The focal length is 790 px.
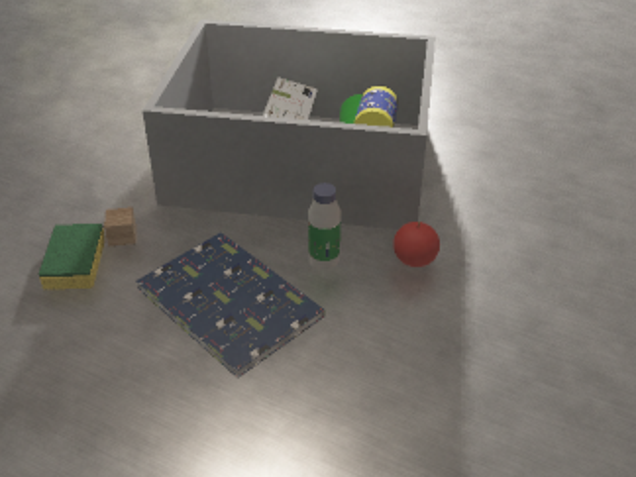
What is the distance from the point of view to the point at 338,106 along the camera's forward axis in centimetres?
138.0

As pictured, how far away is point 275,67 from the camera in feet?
4.423

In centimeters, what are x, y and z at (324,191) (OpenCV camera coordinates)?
(0.9, -6.3, 103.6)

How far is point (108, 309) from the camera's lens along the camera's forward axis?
3.423ft

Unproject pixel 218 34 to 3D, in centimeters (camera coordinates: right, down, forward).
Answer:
(-16.9, -34.8, 132.3)

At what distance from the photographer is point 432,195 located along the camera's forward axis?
1232 millimetres

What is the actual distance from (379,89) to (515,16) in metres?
0.660

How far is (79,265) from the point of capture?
106.2 centimetres

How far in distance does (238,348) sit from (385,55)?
58.8 cm

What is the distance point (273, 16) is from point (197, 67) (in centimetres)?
48.6

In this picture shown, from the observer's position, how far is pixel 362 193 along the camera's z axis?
1134 millimetres

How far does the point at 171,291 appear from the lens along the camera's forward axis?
3.442 ft

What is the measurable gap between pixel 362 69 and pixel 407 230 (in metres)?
0.374

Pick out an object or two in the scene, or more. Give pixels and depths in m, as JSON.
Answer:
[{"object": "book", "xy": [230, 303], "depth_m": 1.033}, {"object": "cube", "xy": [120, 226], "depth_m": 1.117}, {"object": "bottle", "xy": [377, 106], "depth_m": 1.164}, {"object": "sponge", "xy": [73, 256], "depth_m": 1.077}]

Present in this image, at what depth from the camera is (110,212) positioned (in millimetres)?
1134
